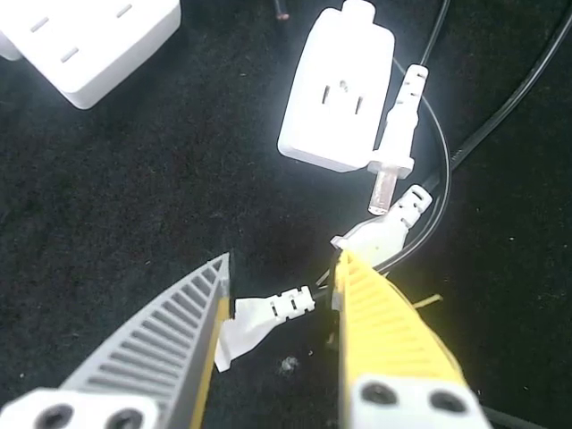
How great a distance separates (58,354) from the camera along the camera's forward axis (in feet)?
0.48

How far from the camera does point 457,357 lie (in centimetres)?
15.9

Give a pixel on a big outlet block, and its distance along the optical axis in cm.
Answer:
(85,40), 12.5 cm

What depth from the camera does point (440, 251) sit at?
0.522ft

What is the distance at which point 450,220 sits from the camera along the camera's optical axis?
159mm

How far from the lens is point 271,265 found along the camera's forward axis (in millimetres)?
152

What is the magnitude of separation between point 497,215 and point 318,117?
0.08 m

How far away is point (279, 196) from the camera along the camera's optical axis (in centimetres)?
15.2

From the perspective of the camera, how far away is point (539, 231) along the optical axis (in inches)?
6.42

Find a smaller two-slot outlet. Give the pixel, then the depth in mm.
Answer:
(335, 98), 137 mm

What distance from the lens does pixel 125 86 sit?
0.483 feet

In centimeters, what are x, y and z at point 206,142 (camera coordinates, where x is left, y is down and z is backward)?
(2.5, -2.4, -15.0)

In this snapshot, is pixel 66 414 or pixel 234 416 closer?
pixel 66 414

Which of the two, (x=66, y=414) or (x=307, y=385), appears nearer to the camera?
(x=66, y=414)

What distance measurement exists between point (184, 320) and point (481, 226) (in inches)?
4.83

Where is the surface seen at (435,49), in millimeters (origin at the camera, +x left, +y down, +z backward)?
(-63, -62, -160)

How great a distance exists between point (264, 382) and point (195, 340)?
72mm

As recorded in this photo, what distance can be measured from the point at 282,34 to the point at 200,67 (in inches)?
1.31
